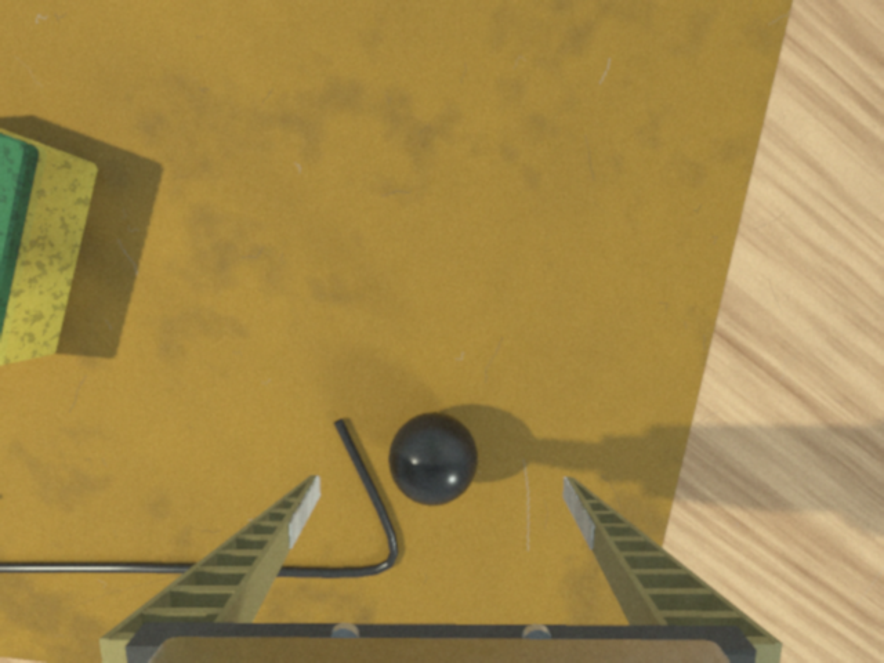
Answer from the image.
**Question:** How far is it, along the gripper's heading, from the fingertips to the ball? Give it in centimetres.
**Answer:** 1.7 cm or so.

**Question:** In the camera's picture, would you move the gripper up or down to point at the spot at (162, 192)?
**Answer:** Up from the camera's view.

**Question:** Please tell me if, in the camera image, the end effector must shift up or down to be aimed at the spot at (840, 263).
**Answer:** Nudge it up.

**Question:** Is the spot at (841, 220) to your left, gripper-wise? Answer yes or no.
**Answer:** No.

